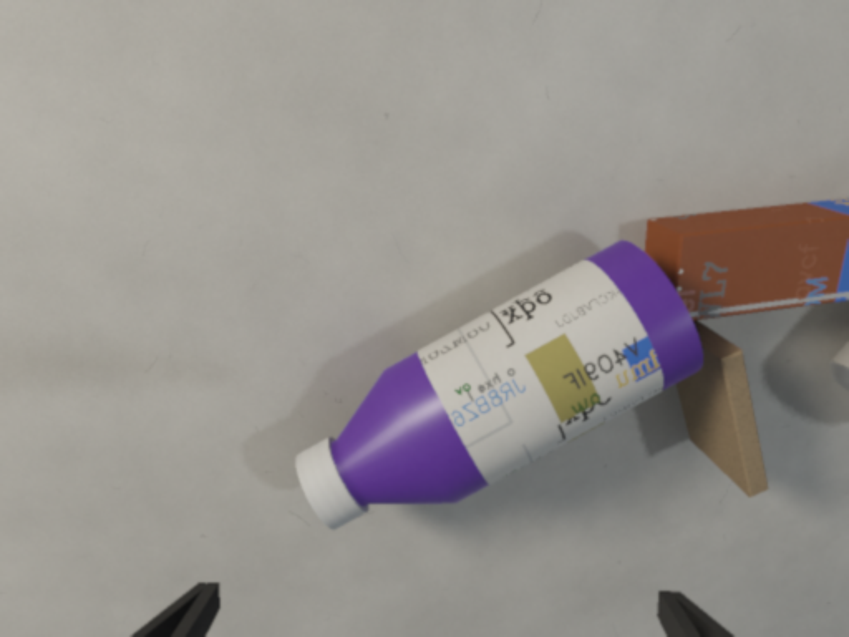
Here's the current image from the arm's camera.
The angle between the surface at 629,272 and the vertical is 26°.
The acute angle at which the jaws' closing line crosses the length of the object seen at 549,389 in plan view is 27°.
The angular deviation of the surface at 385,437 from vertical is 38°.
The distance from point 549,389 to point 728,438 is 4 inches.
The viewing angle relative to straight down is 25°.
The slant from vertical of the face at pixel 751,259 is 90°.
